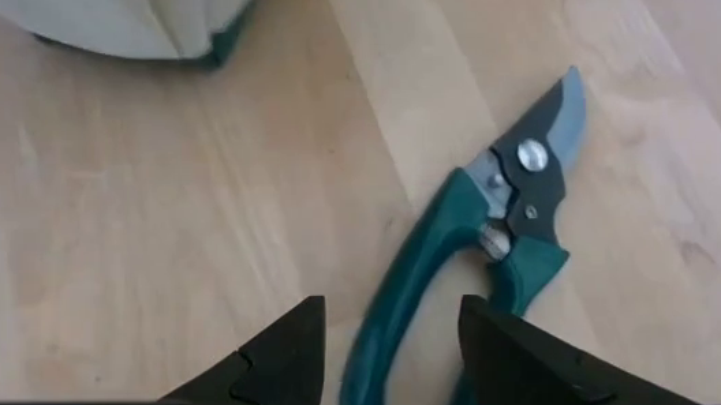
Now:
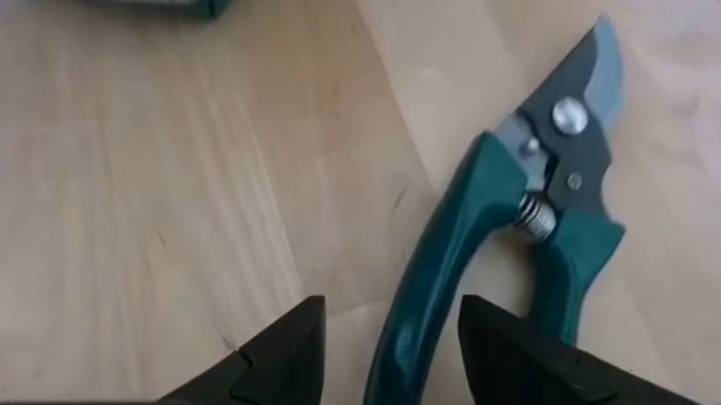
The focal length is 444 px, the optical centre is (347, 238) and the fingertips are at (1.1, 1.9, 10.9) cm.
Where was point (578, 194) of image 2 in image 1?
[533, 222]
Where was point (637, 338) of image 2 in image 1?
[584, 338]
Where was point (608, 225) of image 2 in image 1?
[555, 250]
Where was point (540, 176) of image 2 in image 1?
[502, 205]
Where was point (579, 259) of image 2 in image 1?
[527, 277]
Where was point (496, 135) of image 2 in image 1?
[467, 170]
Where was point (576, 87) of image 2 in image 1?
[541, 131]
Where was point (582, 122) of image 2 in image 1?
[543, 160]
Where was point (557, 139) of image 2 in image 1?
[520, 175]
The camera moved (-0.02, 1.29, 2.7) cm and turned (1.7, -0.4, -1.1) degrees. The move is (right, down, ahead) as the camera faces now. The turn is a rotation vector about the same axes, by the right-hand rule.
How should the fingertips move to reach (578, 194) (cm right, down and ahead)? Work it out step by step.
In image 1: (533, 222)
Lens distortion: small
Corrected for the turn = (533, 222) rotated by (-1.7, 0.4, 1.1) degrees = (537, 239)
Disparity in y = 239 - 194 = 45 px
Pixels from centre = 239 - 238 = 1 px
Depth = (focal length × move down - pixels from centre × move ahead) / disparity = (444 × 1.29 - 1 × 2.7) / 45 = (572.76 - 2.7) / 45 = 570.06 / 45 = 12.7 cm
Right of the camera = (x - centre x) × depth / focal length = (578 - 347) × 12.7 / 444 = 6.6 cm
Down from the camera = (y - centre y) × depth / focal length = (194 - 238) × 12.7 / 444 = -1.3 cm
Offset = (right, down, depth) - fingertips = (6.6, -1.3, 12.7) - (1.1, 1.9, 10.9) = (5.5, -3.2, 1.8) cm
Between the fingers? no
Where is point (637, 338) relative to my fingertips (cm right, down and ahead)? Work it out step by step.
In image 1: (584, 338)
Lens distortion: small
Corrected for the turn = (584, 338) rotated by (-1.7, 0.4, 1.1) degrees = (588, 357)
Disparity in x = 588 - 637 = -49 px
Pixels from centre = 588 - 347 = 241 px
Depth = (focal length × move right - pixels from centre × move ahead) / disparity = (444 × (-0.02) - 241 × 2.7) / (-49) = (-8.88 - 650.7) / (-49) = -659.58 / (-49) = 13.5 cm
Right of the camera = (x - centre x) × depth / focal length = (637 - 347) × 13.5 / 444 = 8.8 cm
Down from the camera = (y - centre y) × depth / focal length = (338 - 238) × 13.5 / 444 = 3.0 cm
Offset = (right, down, depth) - fingertips = (8.8, 3.0, 13.5) - (1.1, 1.9, 10.9) = (7.7, 1.1, 2.6) cm
Between the fingers? no
